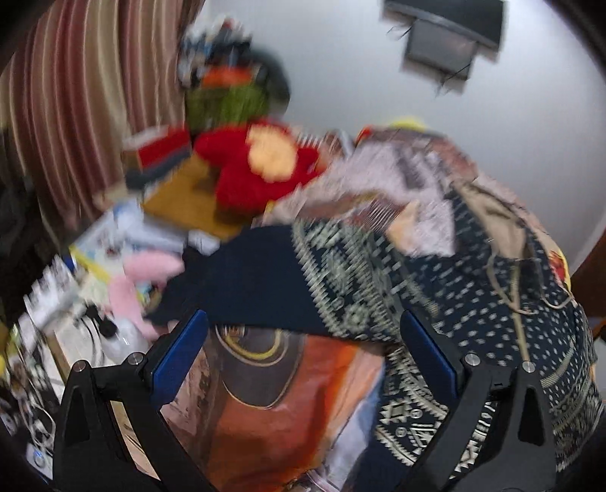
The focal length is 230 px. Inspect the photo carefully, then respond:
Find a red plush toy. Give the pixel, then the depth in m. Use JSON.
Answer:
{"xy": [261, 166], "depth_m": 0.388}

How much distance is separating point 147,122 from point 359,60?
1379mm

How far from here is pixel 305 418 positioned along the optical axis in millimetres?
146

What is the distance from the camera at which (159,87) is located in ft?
3.298

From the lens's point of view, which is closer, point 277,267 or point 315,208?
point 277,267

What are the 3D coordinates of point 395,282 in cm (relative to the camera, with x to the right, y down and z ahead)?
(10.5, 4.7, 25.5)

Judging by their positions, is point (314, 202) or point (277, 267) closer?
point (277, 267)

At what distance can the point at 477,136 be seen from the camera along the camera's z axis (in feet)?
3.504

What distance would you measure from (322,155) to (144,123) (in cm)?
131.7

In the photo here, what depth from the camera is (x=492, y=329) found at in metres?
0.222

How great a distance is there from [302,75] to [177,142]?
96.9 cm

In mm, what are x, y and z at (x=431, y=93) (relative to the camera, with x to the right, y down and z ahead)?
(766, -901, 1038)

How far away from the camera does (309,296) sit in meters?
0.199

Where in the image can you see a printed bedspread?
(287, 408)

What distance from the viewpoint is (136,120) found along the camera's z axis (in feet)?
3.364

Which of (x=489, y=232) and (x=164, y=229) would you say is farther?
(x=164, y=229)

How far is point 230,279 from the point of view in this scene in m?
0.213

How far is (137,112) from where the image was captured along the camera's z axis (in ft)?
3.244

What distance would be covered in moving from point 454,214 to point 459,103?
4.004ft
